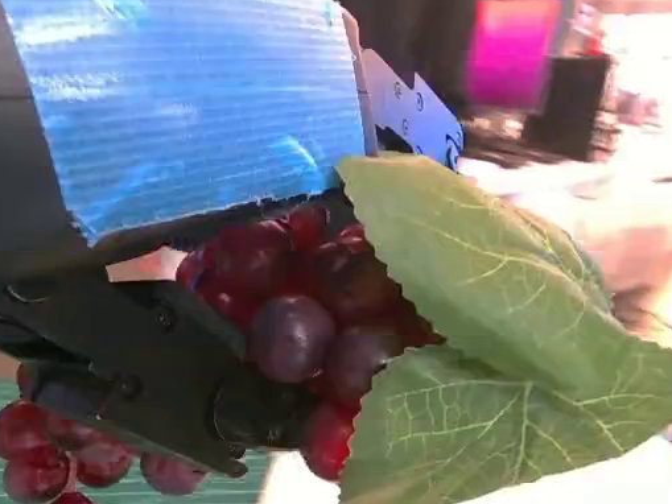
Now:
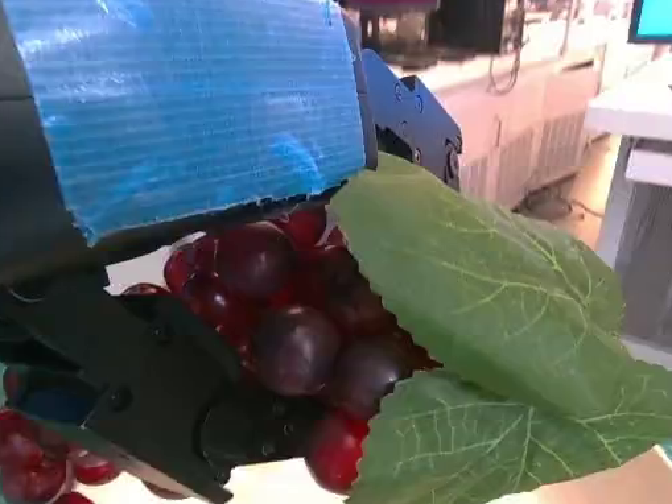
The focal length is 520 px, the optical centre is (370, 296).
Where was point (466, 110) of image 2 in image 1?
[551, 210]
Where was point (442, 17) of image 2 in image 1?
[538, 122]
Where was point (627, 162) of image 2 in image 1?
out of view
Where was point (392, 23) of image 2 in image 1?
[489, 121]
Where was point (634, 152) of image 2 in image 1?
out of view
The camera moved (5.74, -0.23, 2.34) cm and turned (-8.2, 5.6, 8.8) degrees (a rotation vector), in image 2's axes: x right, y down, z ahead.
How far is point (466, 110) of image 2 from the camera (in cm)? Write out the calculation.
In image 1: (551, 210)
Lens distortion: small
Without the rotation = (551, 210) rotated by (8.2, -5.6, -8.8) degrees = (481, 111)
Disparity in x = 481 - 466 = 15 px
Pixels from centre = 481 - 370 = 111 px
Depth = (focal length * move right - pixels from centre * move ahead) / disparity = (520 * 5.74 - 111 * 2.34) / 15 = (2984.8 - 259.74) / 15 = 2725.06 / 15 = 181.7 cm
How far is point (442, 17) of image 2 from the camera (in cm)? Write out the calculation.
In image 1: (538, 122)
Lens distortion: small
Without the rotation = (538, 122) rotated by (8.2, -5.6, -8.8) degrees = (457, 19)
Disparity in x = 457 - 442 = 15 px
Pixels from centre = 457 - 370 = 87 px
Depth = (focal length * move right - pixels from centre * move ahead) / disparity = (520 * 5.74 - 87 * 2.34) / 15 = (2984.8 - 203.58) / 15 = 2781.22 / 15 = 185.4 cm
